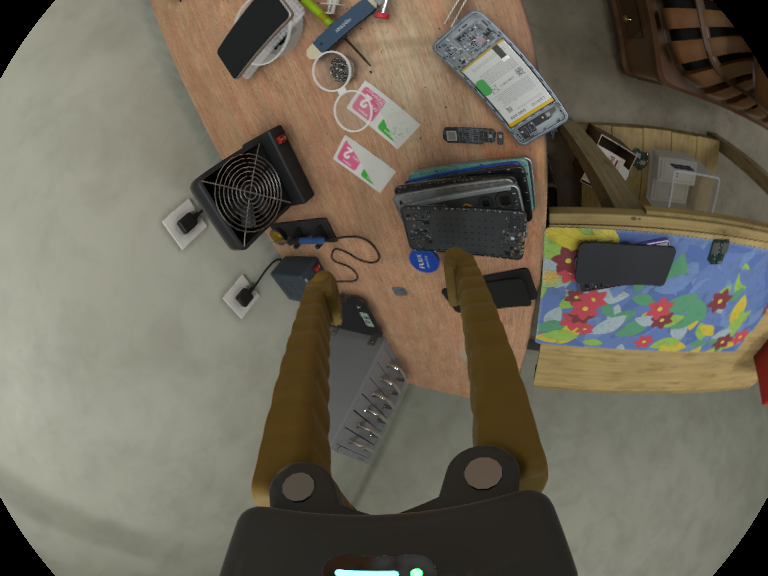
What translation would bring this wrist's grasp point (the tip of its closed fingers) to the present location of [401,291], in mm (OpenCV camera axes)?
(32, 13, 337)

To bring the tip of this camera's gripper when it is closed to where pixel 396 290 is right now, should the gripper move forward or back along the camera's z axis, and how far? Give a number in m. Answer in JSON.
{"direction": "forward", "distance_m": 0.342}

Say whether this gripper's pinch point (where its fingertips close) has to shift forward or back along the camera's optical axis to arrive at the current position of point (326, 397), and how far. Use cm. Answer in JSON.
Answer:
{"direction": "back", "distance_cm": 11.6}

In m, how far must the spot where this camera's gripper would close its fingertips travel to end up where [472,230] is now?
0.151

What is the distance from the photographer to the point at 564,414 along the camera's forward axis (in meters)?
1.175

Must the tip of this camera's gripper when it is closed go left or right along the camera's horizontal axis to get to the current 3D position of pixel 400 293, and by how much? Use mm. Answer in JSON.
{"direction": "right", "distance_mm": 30}

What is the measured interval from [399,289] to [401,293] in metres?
0.014

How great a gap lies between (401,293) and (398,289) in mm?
14

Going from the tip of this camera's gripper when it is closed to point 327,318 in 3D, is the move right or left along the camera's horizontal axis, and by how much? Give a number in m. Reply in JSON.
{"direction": "left", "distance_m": 0.048}

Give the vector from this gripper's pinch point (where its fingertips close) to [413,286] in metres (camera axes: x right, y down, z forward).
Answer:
(0.055, 0.003, 0.310)

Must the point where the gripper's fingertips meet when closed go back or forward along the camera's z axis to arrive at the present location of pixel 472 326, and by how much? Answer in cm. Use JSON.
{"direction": "back", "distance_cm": 11.8}

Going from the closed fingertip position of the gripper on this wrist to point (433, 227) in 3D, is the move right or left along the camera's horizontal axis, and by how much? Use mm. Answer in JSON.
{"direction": "right", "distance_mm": 60}

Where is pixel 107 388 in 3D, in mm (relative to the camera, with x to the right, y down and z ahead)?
(-576, 209, 300)

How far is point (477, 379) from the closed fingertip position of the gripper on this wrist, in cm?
15.5

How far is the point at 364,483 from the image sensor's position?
1.274 m

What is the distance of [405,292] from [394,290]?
0.026 meters

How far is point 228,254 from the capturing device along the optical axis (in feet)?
1.887

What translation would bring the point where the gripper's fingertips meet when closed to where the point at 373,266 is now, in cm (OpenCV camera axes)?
(-2.8, -3.9, 31.6)

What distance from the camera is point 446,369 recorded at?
2.542ft

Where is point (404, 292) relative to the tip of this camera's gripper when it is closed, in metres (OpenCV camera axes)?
(0.038, 0.015, 0.335)
